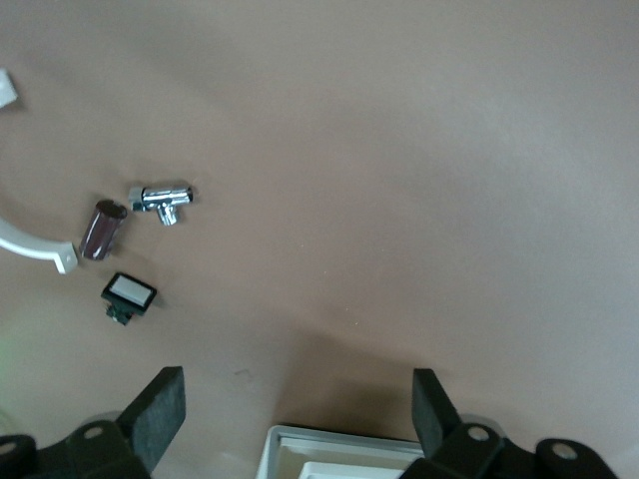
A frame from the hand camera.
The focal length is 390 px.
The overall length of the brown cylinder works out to 6.7 centimetres.
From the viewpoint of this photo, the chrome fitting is 37.7 centimetres away.
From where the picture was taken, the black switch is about 42.5 centimetres away.
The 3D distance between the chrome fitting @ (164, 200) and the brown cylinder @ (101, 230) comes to 7.3 centimetres.
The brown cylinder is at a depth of 38.5 centimetres.
